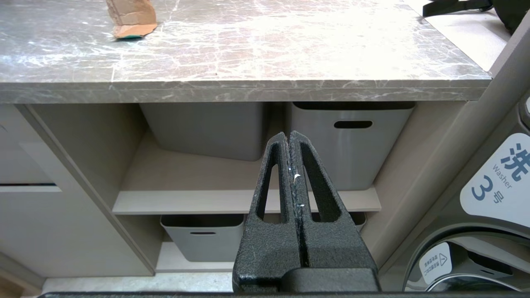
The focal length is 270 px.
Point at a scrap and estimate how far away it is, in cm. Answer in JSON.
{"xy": [131, 19], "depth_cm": 49.5}
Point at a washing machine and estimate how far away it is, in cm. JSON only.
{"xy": [476, 231], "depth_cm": 41.6}
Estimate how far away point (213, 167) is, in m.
0.811
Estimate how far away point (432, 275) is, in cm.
49.3
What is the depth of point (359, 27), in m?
0.504
